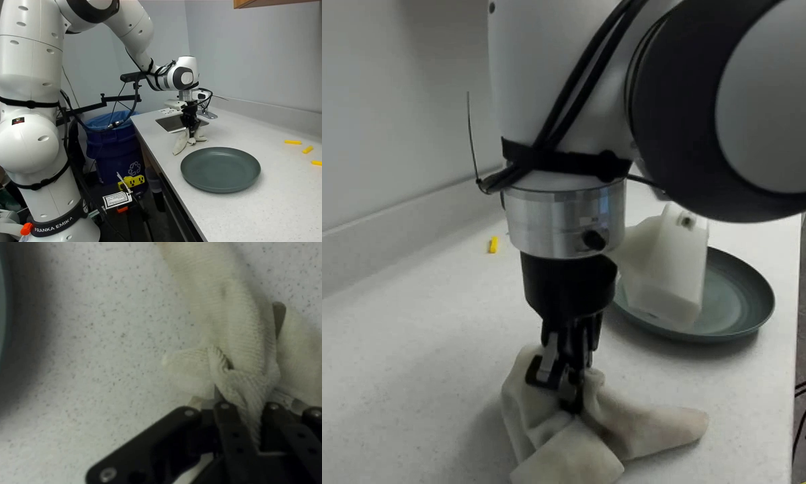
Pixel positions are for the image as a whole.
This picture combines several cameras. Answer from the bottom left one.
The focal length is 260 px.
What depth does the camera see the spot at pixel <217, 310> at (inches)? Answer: 6.4 inches
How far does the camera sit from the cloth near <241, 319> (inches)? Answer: 5.8 inches
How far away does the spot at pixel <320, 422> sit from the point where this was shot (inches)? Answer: 4.2 inches
